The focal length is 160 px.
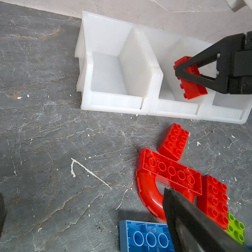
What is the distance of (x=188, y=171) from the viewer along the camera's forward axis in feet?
0.97

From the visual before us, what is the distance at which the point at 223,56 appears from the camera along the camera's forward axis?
0.774 ft

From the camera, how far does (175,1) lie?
0.51 meters

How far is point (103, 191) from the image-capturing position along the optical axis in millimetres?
232

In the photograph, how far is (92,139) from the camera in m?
0.26

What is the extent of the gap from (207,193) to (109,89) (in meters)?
0.23

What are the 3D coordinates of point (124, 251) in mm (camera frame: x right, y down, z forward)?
(-4, 129, 197)

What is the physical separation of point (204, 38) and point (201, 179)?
55.5cm

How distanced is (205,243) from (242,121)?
0.40 meters

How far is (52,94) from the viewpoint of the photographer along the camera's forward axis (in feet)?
0.86

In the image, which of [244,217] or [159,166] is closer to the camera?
[159,166]

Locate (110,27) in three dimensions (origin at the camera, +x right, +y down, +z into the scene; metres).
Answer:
(-0.032, -0.189, 0.322)

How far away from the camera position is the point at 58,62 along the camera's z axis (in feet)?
0.99

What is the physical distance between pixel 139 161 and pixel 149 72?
137 mm

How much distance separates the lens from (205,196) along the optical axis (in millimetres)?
293

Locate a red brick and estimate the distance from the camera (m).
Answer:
(191, 83), 0.284 m

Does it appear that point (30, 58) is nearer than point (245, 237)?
Yes

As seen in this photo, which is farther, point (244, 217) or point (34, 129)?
point (244, 217)
